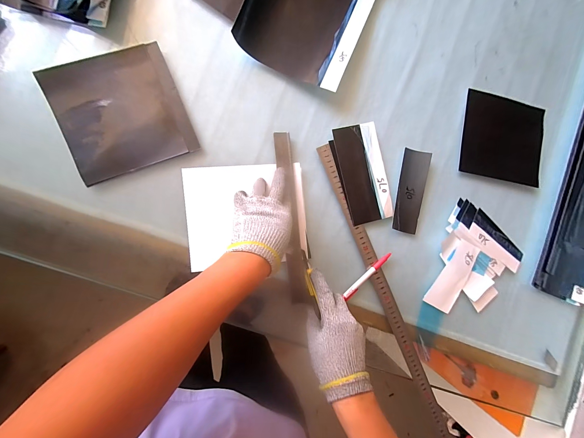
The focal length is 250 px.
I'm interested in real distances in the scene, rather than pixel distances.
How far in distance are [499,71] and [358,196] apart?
397 millimetres

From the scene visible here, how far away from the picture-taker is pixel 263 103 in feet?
1.42

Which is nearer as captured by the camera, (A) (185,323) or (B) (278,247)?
(A) (185,323)

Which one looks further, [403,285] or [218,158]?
[403,285]

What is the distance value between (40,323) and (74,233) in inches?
37.29

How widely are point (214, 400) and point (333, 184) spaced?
0.38 m

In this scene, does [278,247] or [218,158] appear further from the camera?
[218,158]

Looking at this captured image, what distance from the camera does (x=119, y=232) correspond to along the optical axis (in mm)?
387

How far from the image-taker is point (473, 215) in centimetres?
48.0

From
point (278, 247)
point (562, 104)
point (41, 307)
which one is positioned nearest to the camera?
point (278, 247)

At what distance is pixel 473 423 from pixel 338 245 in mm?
664

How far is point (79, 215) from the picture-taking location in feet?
1.23

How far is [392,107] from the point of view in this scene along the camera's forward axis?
1.532ft

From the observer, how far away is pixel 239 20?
14.95 inches

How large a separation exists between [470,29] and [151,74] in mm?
604

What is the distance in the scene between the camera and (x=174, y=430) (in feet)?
0.98

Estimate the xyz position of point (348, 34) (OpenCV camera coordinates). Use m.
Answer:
(0.099, -0.325, 0.438)

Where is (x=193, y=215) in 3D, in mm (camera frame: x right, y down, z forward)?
(-158, -5, 400)

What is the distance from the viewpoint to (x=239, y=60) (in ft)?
1.38

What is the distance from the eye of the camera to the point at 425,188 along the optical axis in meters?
0.47

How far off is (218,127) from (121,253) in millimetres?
252

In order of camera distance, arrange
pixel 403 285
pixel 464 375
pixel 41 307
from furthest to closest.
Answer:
pixel 41 307 → pixel 464 375 → pixel 403 285

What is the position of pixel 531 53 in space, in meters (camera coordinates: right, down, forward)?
(0.484, -0.335, 0.503)
